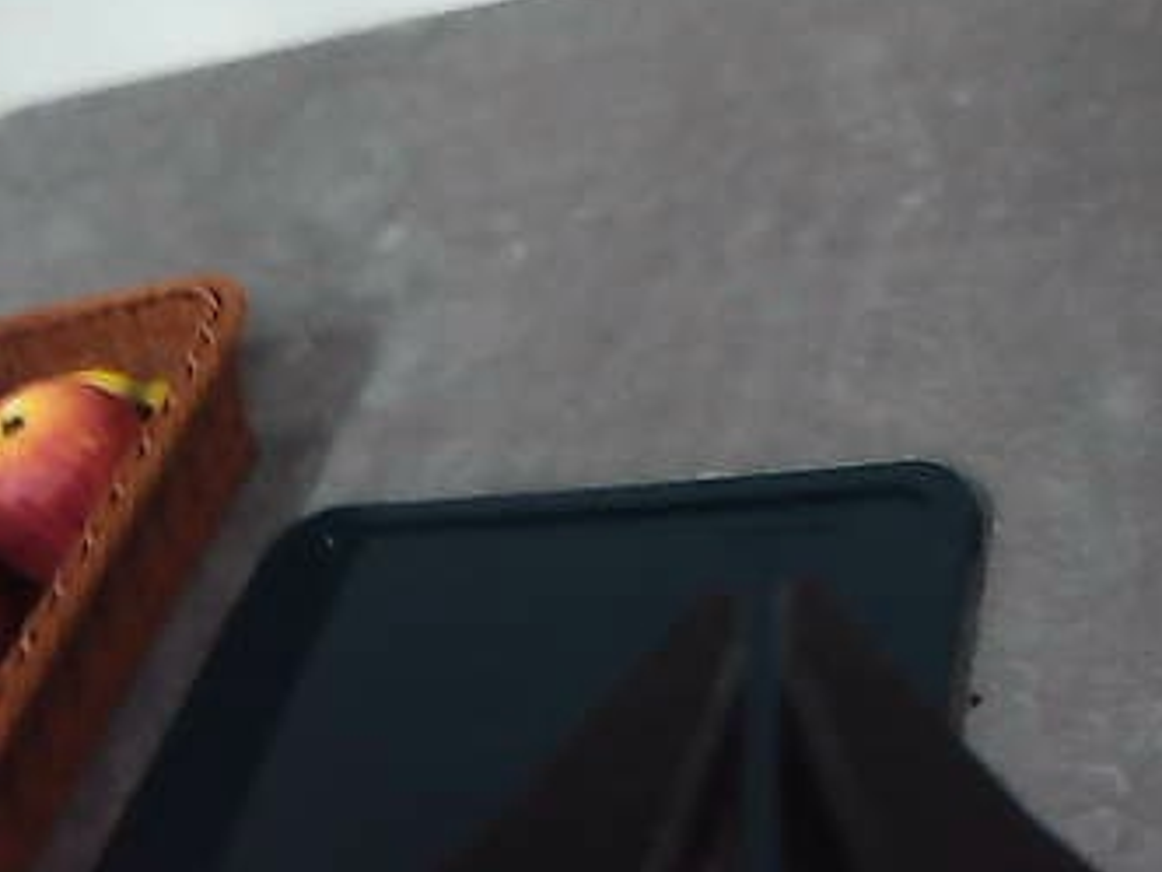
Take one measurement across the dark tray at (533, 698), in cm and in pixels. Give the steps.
Actual span ≈ 28.6 cm
Opposite edges: (128, 812), (967, 488)
Span in the image = √((967 − 128)² + (812 − 488)²) = 899 px
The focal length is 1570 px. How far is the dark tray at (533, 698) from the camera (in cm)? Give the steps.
Depth = focal length × actual span ÷ span in the image = 1570 × 28.6 ÷ 899 = 49.9 cm
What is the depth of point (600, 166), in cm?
70.3
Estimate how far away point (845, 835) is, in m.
0.086
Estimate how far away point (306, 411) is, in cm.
64.4
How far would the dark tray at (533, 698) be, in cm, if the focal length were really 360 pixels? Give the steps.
Depth = focal length × actual span ÷ span in the image = 360 × 28.6 ÷ 899 = 11.5 cm
